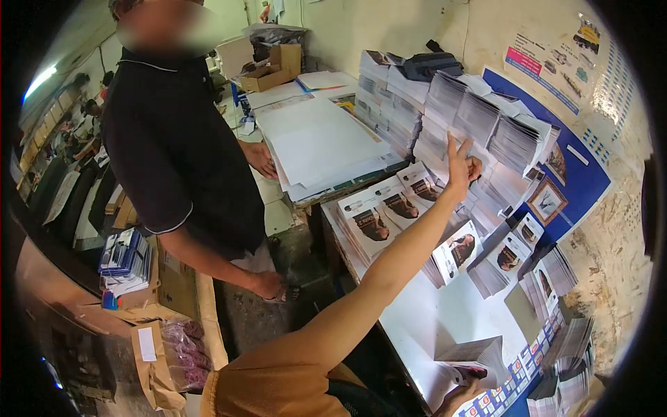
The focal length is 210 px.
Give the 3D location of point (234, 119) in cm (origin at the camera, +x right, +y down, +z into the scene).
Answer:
(-143.4, -128.4, 266.5)

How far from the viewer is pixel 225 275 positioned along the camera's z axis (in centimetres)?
41.8

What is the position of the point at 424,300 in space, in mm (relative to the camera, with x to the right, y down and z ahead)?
(237, 241, 477)

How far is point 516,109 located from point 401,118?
378 mm

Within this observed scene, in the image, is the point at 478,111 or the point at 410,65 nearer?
the point at 478,111

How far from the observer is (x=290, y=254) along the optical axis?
1.397 metres

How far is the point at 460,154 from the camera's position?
40.4 cm

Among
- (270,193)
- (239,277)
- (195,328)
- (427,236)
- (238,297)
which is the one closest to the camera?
(427,236)

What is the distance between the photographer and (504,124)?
32.0 cm

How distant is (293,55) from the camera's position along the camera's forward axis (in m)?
1.165

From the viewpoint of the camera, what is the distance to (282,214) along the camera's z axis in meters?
1.476

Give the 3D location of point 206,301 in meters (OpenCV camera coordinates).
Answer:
(-0.769, 0.567, 1.033)

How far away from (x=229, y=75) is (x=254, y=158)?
150.4cm

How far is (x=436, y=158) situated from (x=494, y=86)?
369mm

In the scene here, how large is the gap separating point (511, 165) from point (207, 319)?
1.492 m

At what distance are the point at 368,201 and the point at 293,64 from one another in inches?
48.89

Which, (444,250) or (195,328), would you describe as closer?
(444,250)

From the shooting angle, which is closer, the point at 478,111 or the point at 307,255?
the point at 478,111

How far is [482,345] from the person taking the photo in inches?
10.27

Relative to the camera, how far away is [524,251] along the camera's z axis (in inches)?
16.46

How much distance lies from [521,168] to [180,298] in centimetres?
148.3

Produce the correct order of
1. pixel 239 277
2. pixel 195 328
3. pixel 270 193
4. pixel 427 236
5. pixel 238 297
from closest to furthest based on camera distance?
pixel 427 236
pixel 239 277
pixel 195 328
pixel 238 297
pixel 270 193

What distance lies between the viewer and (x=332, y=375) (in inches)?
17.04
